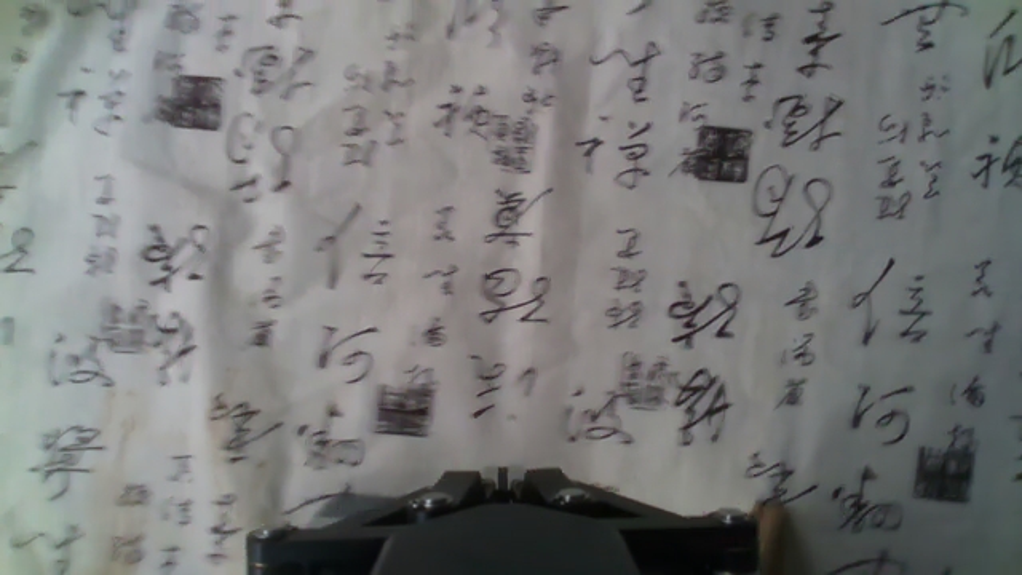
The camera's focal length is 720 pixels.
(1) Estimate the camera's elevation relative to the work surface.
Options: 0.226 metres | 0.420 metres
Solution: 0.420 metres
